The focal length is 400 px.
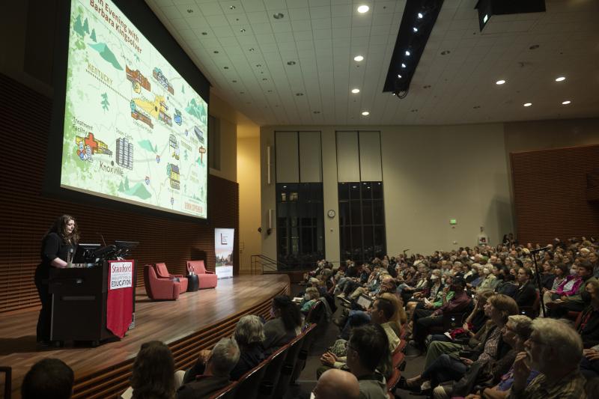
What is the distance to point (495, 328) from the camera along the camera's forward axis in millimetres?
3334

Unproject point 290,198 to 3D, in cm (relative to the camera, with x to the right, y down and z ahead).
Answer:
(-37, -3, 1616)

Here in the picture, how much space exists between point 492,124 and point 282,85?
934 cm

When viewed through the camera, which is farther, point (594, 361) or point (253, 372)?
point (594, 361)

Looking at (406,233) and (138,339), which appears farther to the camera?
(406,233)

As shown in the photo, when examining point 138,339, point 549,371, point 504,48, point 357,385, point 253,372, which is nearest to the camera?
point 357,385

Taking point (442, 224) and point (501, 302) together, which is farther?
point (442, 224)

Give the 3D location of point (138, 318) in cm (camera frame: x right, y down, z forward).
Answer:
(-209, 154, 524)

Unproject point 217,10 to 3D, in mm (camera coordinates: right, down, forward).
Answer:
(-1651, -3816, 8141)

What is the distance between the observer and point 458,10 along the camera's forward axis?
26.8ft

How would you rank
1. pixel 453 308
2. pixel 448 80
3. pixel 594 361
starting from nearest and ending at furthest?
pixel 594 361, pixel 453 308, pixel 448 80

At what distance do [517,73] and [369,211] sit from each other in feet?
23.4

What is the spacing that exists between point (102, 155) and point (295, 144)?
11.6 metres

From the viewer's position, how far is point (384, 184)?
53.5 feet

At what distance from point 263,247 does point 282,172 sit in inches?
120

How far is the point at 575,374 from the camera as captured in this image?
69.0 inches

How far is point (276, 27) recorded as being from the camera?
8.79m

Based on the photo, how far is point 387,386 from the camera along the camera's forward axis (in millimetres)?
2271

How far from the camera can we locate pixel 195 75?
10.7 metres

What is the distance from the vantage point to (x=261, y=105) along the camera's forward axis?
13.8 m

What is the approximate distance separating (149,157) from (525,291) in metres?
5.55

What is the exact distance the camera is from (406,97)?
1326 cm

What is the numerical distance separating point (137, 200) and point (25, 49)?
10.3ft
